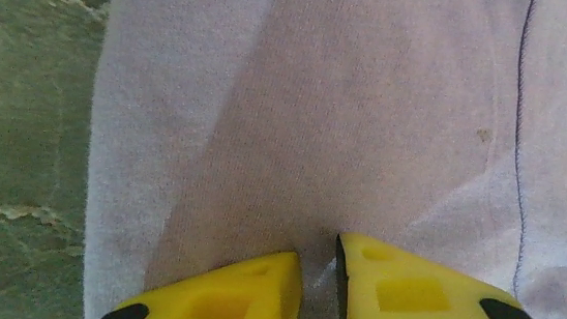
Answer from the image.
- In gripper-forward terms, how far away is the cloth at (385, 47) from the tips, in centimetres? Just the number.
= 1.7
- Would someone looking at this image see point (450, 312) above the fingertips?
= no
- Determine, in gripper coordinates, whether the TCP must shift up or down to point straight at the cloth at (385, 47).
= up
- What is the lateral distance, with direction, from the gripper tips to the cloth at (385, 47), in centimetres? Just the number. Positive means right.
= +1.6
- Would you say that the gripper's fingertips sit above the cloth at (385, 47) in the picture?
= no
